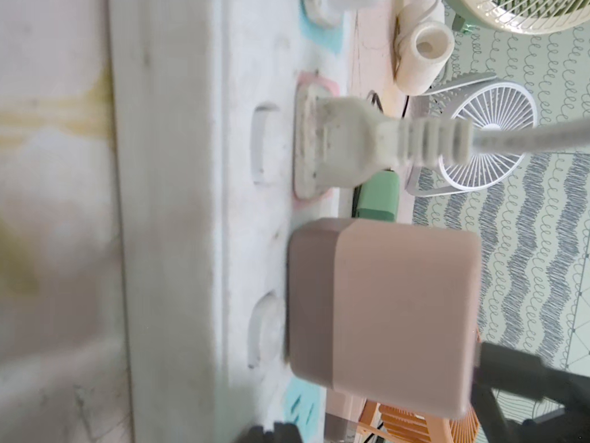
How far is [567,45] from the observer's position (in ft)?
2.125

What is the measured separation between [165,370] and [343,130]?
0.068 m

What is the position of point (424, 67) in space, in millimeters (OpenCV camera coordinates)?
(107, -121, 334)

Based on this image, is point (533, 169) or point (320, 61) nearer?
point (320, 61)

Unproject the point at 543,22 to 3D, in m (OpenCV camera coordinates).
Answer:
(0.249, -0.187, 0.410)

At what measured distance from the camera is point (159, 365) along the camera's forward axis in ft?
0.281

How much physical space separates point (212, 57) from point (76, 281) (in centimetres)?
5.1

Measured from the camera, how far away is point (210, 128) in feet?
0.222

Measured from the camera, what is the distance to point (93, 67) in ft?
0.244

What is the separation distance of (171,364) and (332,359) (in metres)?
0.042

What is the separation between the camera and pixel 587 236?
656mm

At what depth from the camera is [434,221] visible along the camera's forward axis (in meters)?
0.750

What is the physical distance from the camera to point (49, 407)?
76mm

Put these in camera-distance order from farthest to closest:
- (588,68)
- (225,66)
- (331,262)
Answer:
(588,68)
(331,262)
(225,66)

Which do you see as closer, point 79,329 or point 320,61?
point 79,329

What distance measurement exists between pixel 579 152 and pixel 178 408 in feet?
2.478

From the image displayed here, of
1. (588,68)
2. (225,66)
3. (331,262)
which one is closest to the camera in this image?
(225,66)

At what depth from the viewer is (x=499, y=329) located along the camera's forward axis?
0.721 m

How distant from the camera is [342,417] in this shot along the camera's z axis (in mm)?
227

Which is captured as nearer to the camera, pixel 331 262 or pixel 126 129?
pixel 126 129

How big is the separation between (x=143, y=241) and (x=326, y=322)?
0.050 meters

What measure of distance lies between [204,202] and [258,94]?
23 millimetres

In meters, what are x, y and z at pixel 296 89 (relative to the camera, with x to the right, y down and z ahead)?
(0.000, -0.029, 0.092)
